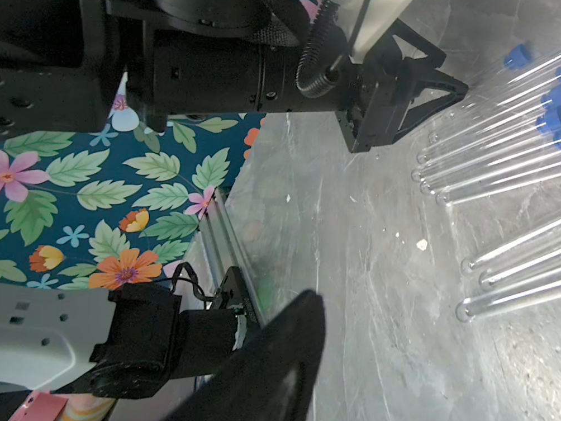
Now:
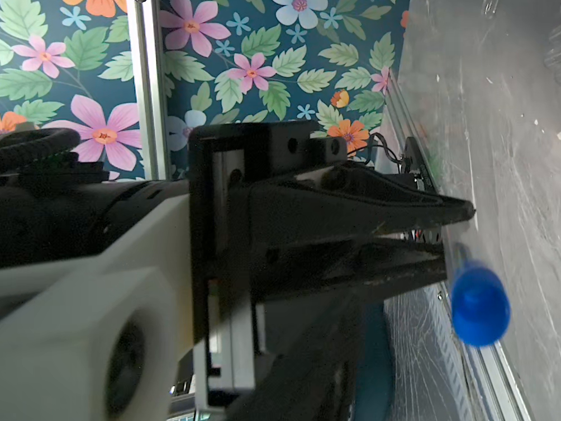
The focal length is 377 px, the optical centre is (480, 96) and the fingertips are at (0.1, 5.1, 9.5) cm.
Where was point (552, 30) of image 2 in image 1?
[421, 151]
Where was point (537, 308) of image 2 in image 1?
out of view
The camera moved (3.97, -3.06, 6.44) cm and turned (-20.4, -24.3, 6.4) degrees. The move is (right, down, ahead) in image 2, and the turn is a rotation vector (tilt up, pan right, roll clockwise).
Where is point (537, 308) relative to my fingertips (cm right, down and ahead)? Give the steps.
Same point in image 1: out of view, so can't triangulate
Depth ≈ 28.6 cm
Right of the camera ≈ 4.3 cm
Down from the camera ≈ 15.1 cm
From the fingertips = (right, down, depth) - fingertips = (4.3, 15.1, 28.6) - (0.1, 5.1, 9.5) = (4.2, 10.0, 19.1) cm
Between the fingers? no
